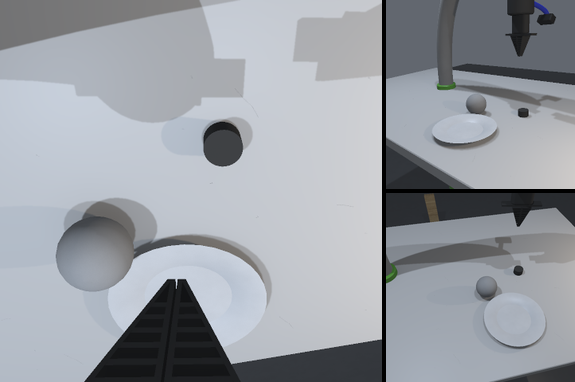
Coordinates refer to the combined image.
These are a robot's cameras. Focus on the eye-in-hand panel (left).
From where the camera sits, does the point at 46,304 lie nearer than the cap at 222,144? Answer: no
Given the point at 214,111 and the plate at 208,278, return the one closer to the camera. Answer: The point at 214,111, it seems.
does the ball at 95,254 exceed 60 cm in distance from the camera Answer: no
